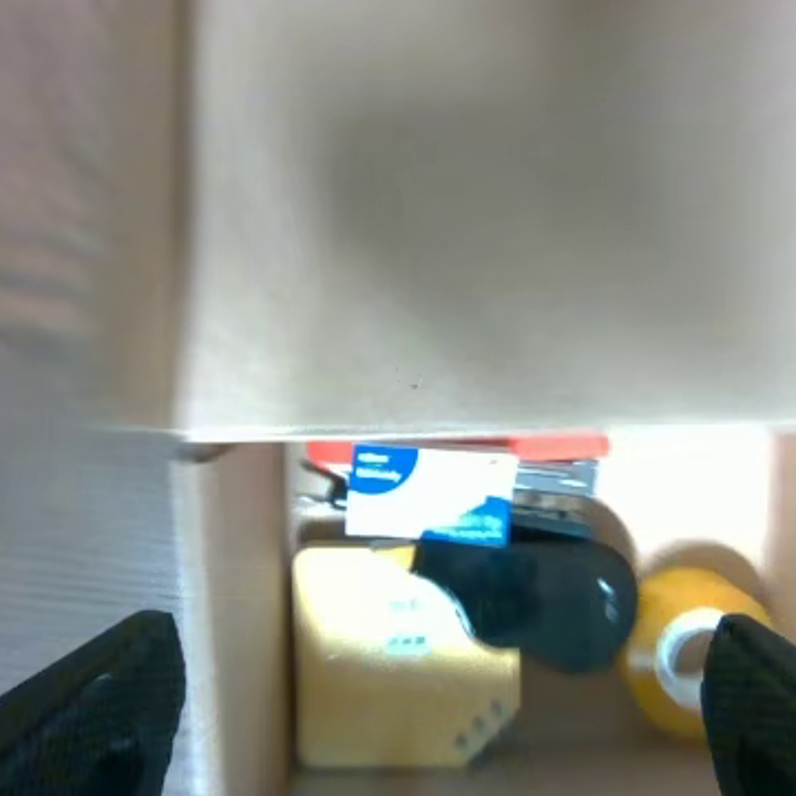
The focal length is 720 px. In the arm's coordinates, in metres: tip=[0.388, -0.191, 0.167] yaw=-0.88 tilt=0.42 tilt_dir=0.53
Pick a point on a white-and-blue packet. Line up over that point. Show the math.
White-and-blue packet: at (421, 491)
Where the gripper would land: (403, 485)
Gap right in the image ≈ 0.006 m
Gap up in the image ≈ -0.002 m
Image right, in the arm's axes = (cos(yaw), sin(yaw)) = (cos(-0.88), sin(-0.88)) = (0.637, -0.771)
Image up, in the arm's axes = (-sin(yaw), cos(yaw)) = (0.771, 0.637)
Move = gap right × image right + gap up × image up = 0.006 × (0.637, -0.771) + (-0.002) × (0.771, 0.637) = (0.002, -0.006) m
Target = tip + move = (0.388, -0.191) + (0.002, -0.006) = (0.390, -0.197) m
Length of the move = √(0.002² + (-0.006)²) = 0.006 m
Lined up before the move (within 0.02 m)? 0.006 < 0.02, so yes
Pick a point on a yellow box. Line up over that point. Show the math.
Yellow box: at (370, 662)
Where the gripper would land: (403, 485)
Gap right in the image ≈ -0.011 m
Gap up in the image ≈ -0.068 m
Image right, in the arm's axes = (cos(yaw), sin(yaw)) = (cos(-0.88), sin(-0.88)) = (0.637, -0.771)
Image up, in the arm's axes = (-sin(yaw), cos(yaw)) = (0.771, 0.637)
Move = gap right × image right + gap up × image up = -0.011 × (0.637, -0.771) + (-0.068) × (0.771, 0.637) = (-0.059, -0.035) m
Target = tip + move = (0.388, -0.191) + (-0.059, -0.035) = (0.329, -0.226) m
Length of the move = √((-0.059)² + (-0.035)²) = 0.069 m
Lined up before the move (within 0.02 m)? 0.069 ≥ 0.02, so no
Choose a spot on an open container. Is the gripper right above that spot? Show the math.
Open container: at (228, 631)
Where the gripper would land: (403, 485)
Gap right in the image ≈ -0.046 m
Gap up in the image ≈ -0.032 m
Image right, in the arm's axes = (cos(yaw), sin(yaw)) = (cos(-0.88), sin(-0.88)) = (0.637, -0.771)
Image up, in the arm's axes = (-sin(yaw), cos(yaw)) = (0.771, 0.637)
Move = gap right × image right + gap up × image up = -0.046 × (0.637, -0.771) + (-0.032) × (0.771, 0.637) = (-0.054, 0.015) m
Target = tip + move = (0.388, -0.191) + (-0.054, 0.015) = (0.334, -0.176) m
Length of the move = √((-0.054)² + 0.015²) = 0.056 m
Lined up (within 0.02 m)? 0.056 ≥ 0.02, so no
